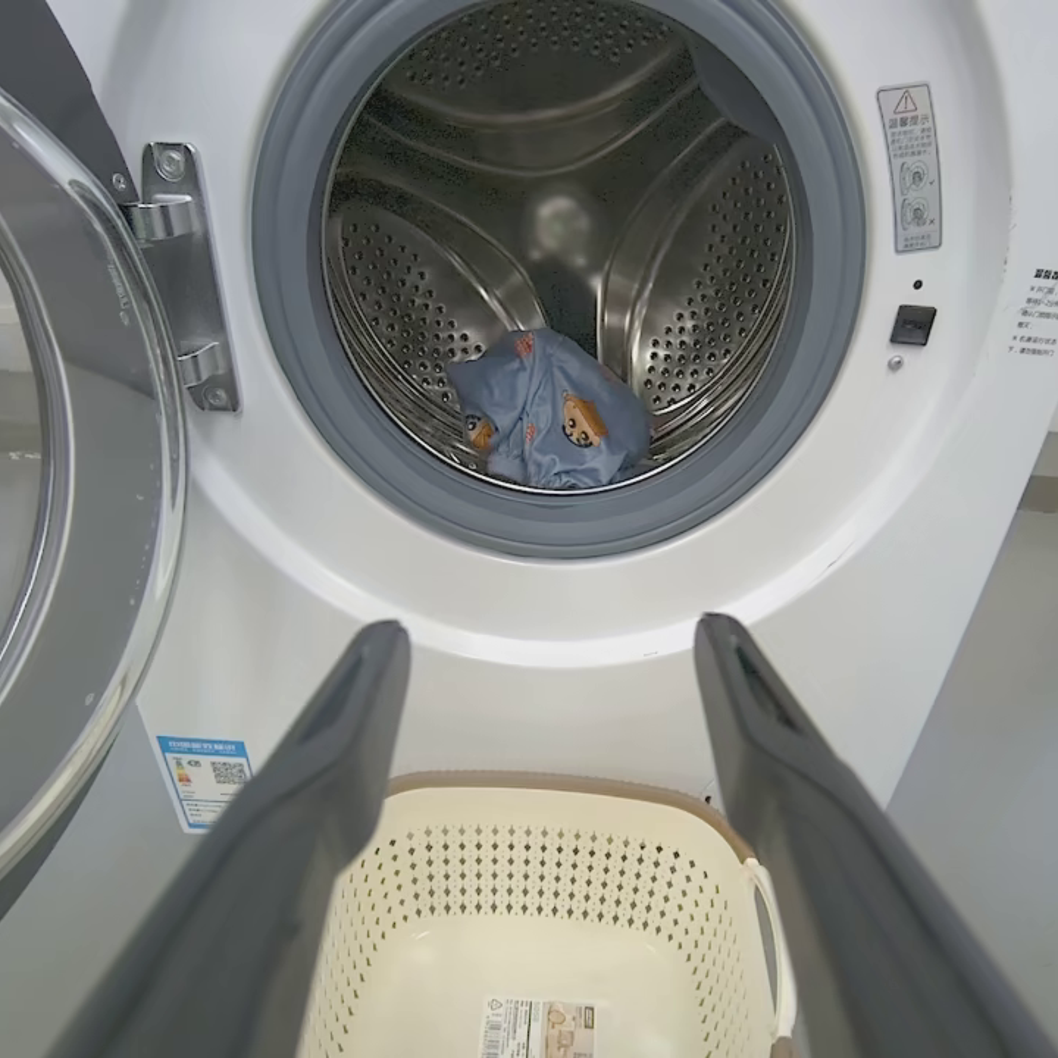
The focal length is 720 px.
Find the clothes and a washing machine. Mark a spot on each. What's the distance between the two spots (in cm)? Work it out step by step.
Clothes: pixel (551, 426), depth: about 57.2 cm
Washing machine: pixel (952, 484), depth: about 42.5 cm
Offset across the image: about 24.6 cm
Depth offset = 57.2 - 42.5 = 14.7 cm
Distance = sqrt(offset across the image^2 + depth offset^2) = sqrt(24.6^2 + 14.7^2) = 28.7 cm
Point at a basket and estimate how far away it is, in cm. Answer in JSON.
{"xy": [542, 880], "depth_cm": 53.9}
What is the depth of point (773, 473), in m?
0.442
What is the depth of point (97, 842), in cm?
59.5
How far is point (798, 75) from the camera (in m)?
0.328
